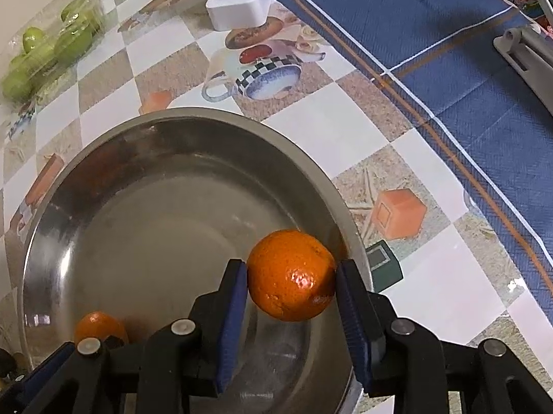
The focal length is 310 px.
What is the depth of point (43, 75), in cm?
27.9
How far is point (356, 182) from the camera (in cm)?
18.1
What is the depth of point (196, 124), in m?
0.18
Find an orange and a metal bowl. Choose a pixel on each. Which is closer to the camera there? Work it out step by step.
Orange: at (290, 271), depth ≈ 11.6 cm
Metal bowl: at (140, 225), depth ≈ 19.3 cm
Depths: 11.6 < 19.3
Answer: orange
